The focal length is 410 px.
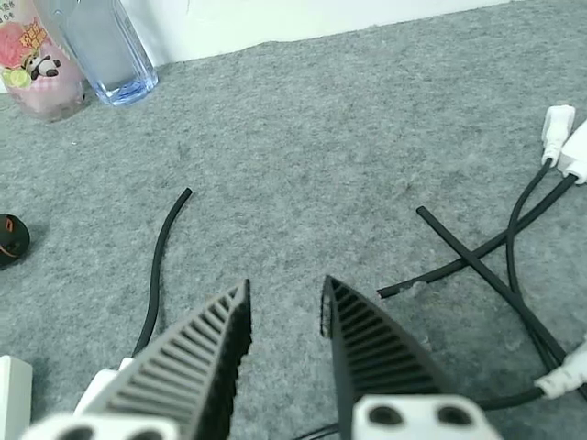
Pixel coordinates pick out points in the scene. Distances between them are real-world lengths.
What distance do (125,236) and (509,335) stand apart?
23.7cm

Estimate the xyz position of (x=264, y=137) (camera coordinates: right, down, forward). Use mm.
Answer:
(-21, -65, 324)

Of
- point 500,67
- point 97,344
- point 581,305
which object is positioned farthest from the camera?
point 500,67

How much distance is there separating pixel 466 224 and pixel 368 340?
0.516 feet

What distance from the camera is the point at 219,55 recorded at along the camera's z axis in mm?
433

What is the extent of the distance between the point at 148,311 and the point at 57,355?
0.187ft

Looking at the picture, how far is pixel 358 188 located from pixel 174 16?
0.910ft

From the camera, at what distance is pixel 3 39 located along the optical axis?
1.137ft

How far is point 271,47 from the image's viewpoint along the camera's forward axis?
0.422 m

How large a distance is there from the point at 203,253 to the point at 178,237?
0.083ft

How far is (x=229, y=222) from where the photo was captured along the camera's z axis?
0.272 meters

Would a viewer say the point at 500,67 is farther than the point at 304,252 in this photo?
Yes

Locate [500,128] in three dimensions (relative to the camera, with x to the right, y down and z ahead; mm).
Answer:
(139, -61, 277)

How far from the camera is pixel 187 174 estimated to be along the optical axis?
1.032ft

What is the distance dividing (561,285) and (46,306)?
28.8cm

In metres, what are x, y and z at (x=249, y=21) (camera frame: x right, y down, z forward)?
(-0.042, -0.197, 0.410)

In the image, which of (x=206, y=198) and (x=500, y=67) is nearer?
(x=206, y=198)

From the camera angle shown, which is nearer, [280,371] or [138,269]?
[280,371]

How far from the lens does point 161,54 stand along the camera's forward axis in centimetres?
43.8

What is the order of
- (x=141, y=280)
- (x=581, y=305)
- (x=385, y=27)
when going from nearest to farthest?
1. (x=581, y=305)
2. (x=141, y=280)
3. (x=385, y=27)

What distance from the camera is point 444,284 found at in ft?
0.693

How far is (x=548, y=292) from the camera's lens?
0.650 ft

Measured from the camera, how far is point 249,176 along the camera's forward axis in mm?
298
